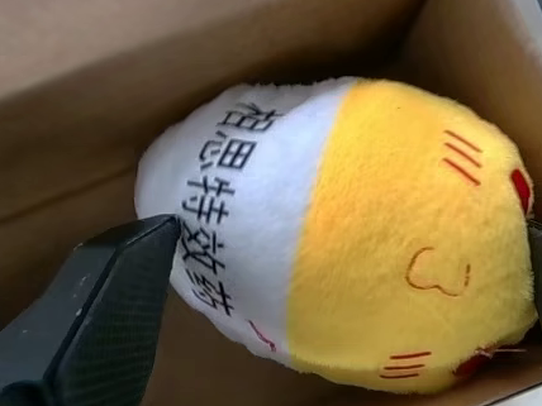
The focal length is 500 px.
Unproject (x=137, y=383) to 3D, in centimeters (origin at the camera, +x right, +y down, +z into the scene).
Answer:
(-2.1, 2.9, 8.2)

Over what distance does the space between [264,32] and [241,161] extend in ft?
0.098

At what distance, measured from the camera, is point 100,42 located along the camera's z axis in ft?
0.319

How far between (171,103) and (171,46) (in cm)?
2.3

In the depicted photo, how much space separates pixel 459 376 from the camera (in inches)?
3.60

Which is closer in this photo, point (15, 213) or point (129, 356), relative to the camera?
point (129, 356)

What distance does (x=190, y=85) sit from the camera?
4.60 inches

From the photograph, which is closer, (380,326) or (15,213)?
(380,326)

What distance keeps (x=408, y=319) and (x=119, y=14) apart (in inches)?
3.12

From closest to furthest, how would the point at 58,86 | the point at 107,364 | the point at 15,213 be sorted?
the point at 107,364
the point at 58,86
the point at 15,213

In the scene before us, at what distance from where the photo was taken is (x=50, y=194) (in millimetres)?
150

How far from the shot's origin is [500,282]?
0.283 feet

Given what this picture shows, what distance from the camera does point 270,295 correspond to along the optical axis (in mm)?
94

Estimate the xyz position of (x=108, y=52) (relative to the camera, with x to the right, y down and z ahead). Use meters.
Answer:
(-0.031, -0.029, 0.097)

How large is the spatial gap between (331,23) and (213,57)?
27 mm

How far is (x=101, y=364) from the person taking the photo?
0.227 ft

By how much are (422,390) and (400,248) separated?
32 millimetres

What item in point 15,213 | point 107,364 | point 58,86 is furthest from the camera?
point 15,213

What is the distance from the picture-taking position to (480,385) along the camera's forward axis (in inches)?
3.56

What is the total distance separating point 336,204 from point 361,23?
0.051 metres

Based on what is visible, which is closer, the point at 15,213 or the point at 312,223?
the point at 312,223

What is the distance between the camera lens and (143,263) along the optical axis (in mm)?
84

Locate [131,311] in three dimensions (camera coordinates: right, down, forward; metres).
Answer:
(-0.021, 0.017, 0.079)
